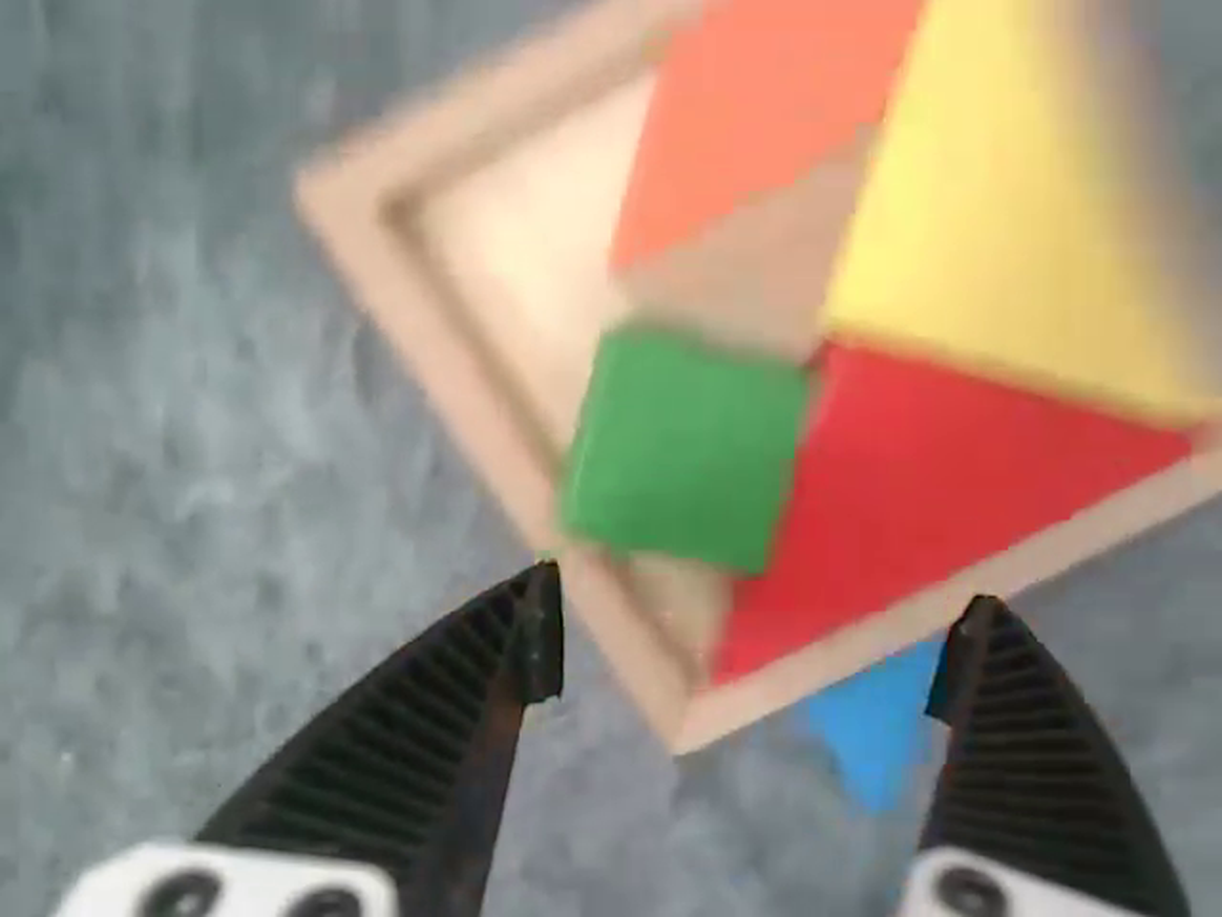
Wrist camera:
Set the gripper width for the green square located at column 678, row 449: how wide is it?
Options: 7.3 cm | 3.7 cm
3.7 cm
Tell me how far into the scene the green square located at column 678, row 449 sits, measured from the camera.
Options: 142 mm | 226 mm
142 mm
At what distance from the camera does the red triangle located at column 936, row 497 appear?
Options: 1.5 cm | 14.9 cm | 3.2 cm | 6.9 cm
14.9 cm
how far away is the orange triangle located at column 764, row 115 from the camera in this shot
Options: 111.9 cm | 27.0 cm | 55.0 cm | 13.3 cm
13.3 cm
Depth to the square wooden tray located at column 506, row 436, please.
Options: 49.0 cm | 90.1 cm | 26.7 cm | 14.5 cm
14.5 cm
